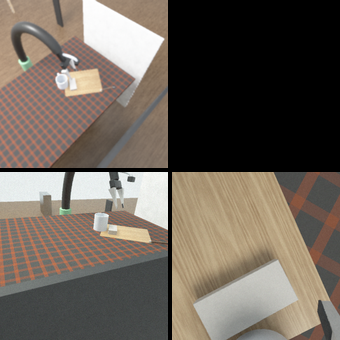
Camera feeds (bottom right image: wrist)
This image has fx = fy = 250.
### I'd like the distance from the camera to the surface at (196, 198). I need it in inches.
Maybe 10.4 in.

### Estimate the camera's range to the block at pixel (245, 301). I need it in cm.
Close to 24.4 cm.

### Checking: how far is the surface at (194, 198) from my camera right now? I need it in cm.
26.4 cm.

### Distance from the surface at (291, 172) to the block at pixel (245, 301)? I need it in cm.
About 15.1 cm.

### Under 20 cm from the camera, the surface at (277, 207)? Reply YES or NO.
NO

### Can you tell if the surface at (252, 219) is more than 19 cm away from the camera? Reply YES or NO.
YES

